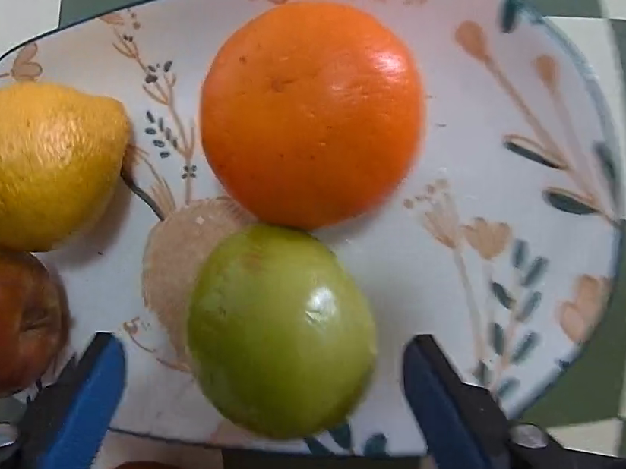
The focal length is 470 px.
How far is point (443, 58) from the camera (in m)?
0.138
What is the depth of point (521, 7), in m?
0.115
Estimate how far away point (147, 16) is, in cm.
15.9
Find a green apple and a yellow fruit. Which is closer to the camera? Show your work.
Green apple: at (279, 320), depth ~ 11.1 cm
Yellow fruit: at (39, 152), depth ~ 13.4 cm
Compare the depths: 11.1 < 13.4
Closer to the camera: green apple
